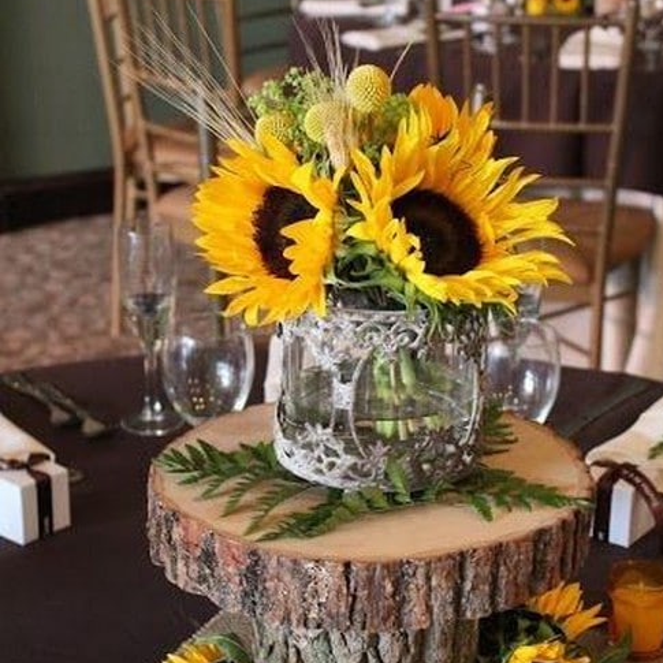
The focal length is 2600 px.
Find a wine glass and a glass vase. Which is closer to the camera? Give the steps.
Wine glass: pixel (149, 316), depth ≈ 235.8 cm
Glass vase: pixel (380, 398), depth ≈ 171.7 cm
Compare the depths: 171.7 < 235.8
Closer to the camera: glass vase
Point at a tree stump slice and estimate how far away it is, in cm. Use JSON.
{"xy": [373, 593], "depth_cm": 164.9}
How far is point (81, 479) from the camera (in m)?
2.179
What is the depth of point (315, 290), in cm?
163.9
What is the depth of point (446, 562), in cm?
165.1
